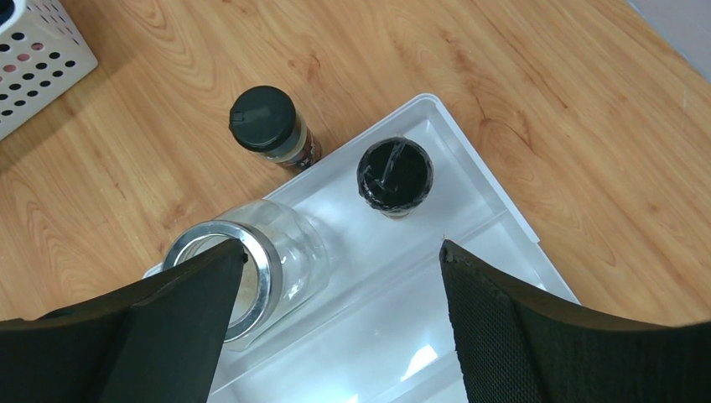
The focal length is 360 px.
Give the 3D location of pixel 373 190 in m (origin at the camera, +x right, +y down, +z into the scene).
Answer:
(0.011, -0.005, 0.196)

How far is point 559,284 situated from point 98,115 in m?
0.427

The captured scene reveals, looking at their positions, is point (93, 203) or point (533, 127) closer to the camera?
point (533, 127)

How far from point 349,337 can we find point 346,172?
0.442 ft

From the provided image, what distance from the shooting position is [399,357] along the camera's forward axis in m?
0.284

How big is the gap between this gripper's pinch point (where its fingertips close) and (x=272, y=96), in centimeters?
11.2

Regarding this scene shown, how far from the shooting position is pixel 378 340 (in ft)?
0.943

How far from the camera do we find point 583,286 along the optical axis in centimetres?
27.6

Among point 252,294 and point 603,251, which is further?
point 603,251

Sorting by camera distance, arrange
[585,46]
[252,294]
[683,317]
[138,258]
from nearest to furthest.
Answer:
[252,294] → [683,317] → [585,46] → [138,258]

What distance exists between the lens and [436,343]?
28.1 cm

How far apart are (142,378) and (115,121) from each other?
1.116 ft

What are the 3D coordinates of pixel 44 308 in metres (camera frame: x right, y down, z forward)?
(-0.283, 0.101, 0.329)

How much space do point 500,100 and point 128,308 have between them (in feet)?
0.994

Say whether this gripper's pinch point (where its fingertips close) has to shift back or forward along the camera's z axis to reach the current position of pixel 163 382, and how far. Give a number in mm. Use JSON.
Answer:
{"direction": "back", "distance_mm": 59}

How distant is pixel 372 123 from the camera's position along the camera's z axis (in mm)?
313

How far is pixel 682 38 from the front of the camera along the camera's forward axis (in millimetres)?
280

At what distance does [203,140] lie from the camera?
0.331 m

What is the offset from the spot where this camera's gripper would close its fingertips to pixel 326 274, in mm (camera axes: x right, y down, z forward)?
(-15, 41, 145)

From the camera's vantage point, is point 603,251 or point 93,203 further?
point 93,203

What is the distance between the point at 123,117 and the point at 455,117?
0.310m

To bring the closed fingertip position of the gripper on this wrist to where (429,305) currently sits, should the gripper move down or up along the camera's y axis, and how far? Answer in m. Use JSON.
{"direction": "down", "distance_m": 0.064}

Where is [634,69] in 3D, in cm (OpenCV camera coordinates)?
(23.0, -10.6, 29.1)

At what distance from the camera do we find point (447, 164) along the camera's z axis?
297mm

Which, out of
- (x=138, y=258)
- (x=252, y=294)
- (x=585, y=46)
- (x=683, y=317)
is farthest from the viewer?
(x=138, y=258)

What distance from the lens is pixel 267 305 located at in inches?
7.70

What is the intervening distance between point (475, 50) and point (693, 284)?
246mm
